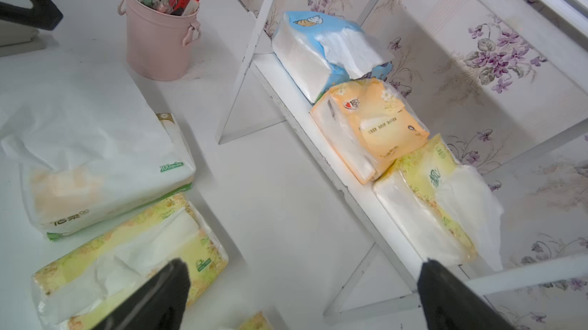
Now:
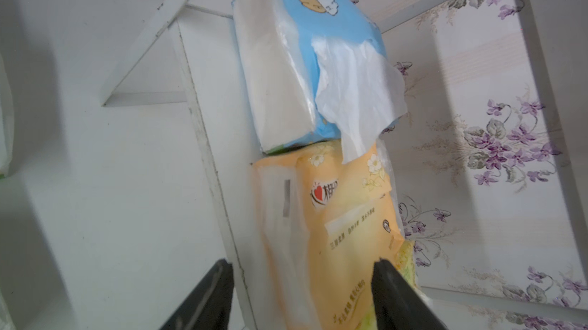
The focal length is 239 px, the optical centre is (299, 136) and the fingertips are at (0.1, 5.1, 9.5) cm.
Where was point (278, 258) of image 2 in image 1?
[339, 144]
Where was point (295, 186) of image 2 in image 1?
[333, 100]
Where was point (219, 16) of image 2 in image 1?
[268, 53]
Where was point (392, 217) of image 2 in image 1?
[415, 123]
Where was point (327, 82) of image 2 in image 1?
[328, 49]
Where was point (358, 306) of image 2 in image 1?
[397, 154]
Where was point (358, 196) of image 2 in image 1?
[381, 112]
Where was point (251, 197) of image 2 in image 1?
[315, 126]
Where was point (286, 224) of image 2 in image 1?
[336, 121]
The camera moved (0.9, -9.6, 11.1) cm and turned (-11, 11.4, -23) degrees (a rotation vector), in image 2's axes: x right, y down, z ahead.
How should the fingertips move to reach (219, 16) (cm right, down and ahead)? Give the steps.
Match in image 1: (268, 53)
Lens distortion: small, but non-square pixels can throw off triangulation
Depth ≈ 15.3 cm
Right of the camera ≈ -5.1 cm
Down from the camera ≈ -7.2 cm
Offset = (right, down, depth) - fingertips = (-5.1, -7.2, 15.3) - (0.1, 5.1, 9.5) = (-5.2, -12.3, 5.8) cm
Between the fingers? no
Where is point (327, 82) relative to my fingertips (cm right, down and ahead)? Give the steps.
Match in image 1: (328, 49)
Lens distortion: small, but non-square pixels can throw off triangulation
Depth ≈ 13.2 cm
Right of the camera ≈ 1.6 cm
Down from the camera ≈ -2.8 cm
Offset = (right, down, depth) - fingertips = (1.6, -2.8, 13.2) - (0.1, 5.1, 9.5) = (1.5, -7.9, 3.7) cm
Between the fingers? no
